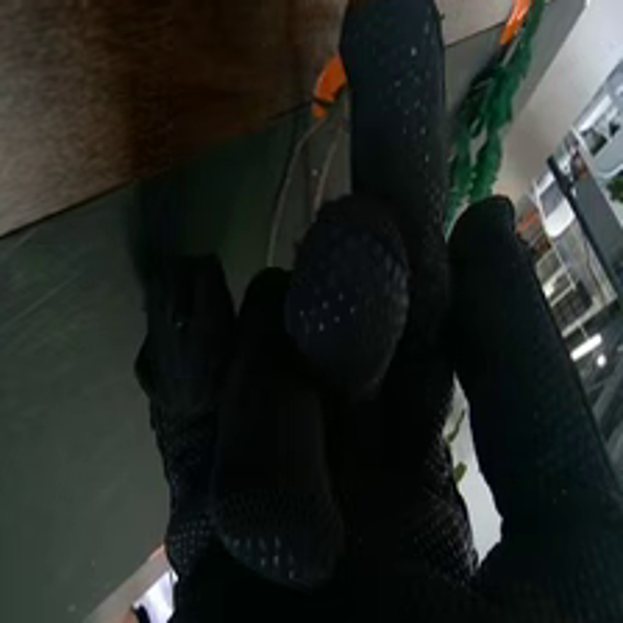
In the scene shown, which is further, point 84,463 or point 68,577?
point 68,577

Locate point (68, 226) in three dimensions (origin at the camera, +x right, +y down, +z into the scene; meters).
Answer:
(-0.057, -0.011, 0.072)

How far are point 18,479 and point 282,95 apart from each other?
12.3 cm

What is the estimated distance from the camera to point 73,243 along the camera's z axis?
0.247 feet

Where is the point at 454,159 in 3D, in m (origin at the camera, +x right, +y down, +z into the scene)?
(0.080, -0.048, 0.178)

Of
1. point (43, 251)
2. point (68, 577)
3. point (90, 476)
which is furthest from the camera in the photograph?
point (68, 577)

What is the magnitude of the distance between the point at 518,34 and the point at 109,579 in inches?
13.88

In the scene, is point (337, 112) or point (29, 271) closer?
point (29, 271)

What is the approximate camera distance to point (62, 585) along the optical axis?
7.94 inches

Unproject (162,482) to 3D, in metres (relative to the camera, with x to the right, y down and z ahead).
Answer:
(-0.098, 0.063, 0.201)

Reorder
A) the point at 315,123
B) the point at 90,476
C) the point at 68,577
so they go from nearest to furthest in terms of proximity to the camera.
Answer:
the point at 315,123
the point at 90,476
the point at 68,577

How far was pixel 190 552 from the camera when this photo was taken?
0.07 m

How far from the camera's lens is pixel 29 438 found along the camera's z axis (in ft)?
0.34

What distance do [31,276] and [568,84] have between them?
0.35 m

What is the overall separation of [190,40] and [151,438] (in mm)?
125

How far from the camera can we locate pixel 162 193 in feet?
0.27

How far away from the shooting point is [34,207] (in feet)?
0.21

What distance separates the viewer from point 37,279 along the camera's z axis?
0.247 feet

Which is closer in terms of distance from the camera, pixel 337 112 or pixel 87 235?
pixel 87 235

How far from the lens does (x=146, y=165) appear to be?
7.5cm

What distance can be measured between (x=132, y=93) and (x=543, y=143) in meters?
0.38

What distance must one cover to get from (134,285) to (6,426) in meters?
0.05

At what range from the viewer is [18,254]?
0.07m
